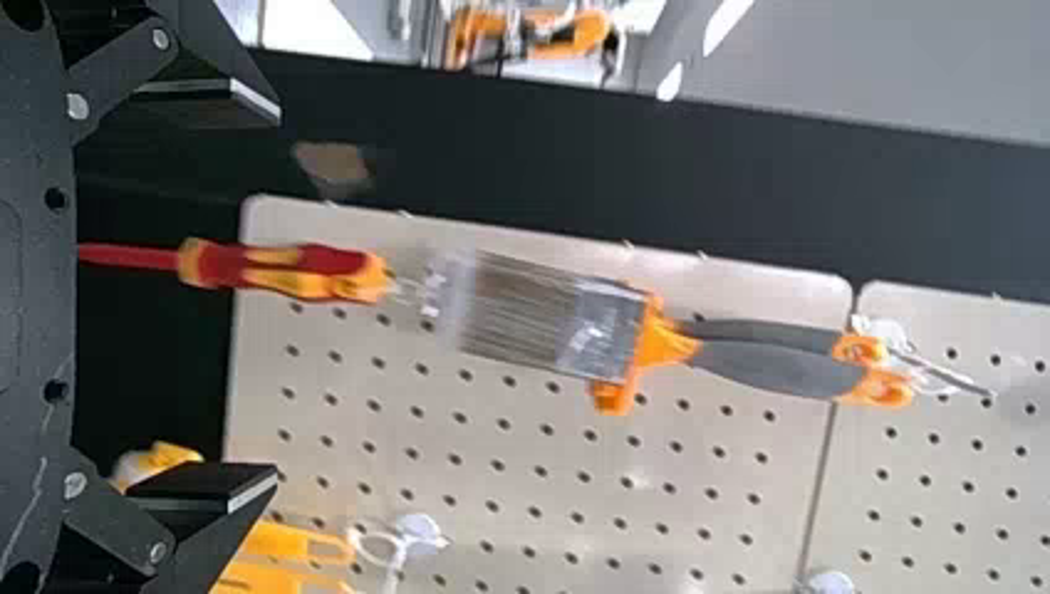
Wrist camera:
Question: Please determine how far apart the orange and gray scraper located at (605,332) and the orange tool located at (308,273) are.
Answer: approx. 6 in

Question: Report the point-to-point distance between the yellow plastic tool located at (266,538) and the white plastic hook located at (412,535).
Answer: approx. 4 in

